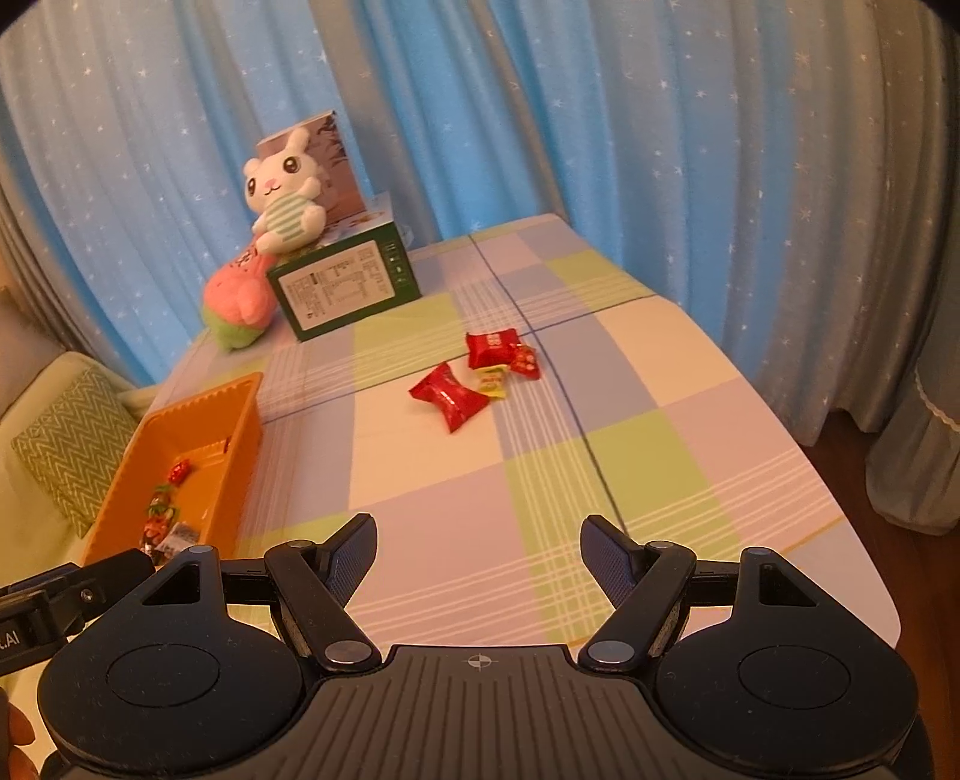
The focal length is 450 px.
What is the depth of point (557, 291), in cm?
57.9
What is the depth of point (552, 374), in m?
0.462
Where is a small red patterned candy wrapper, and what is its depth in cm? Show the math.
Position in the image: (438, 388)
Opposite edges: (427, 375), (471, 416)
Apparent size = sqrt((471 - 427)**2 + (416 - 375)**2) = 60 px
True size ~ 6.3 cm
Depth = focal length * true size / apparent size = 450 * 6.3 / 60 = 47.2 cm
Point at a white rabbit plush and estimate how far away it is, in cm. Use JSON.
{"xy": [281, 182], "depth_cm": 54.7}
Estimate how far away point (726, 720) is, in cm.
3.9
